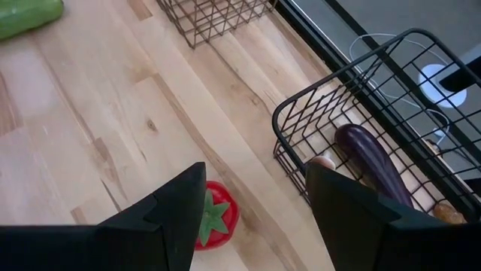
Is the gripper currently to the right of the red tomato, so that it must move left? yes
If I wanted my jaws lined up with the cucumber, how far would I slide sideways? left by 30.2 centimetres
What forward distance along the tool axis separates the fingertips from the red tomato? 9.0 centimetres
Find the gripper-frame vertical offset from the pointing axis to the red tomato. down by 12.2 centimetres
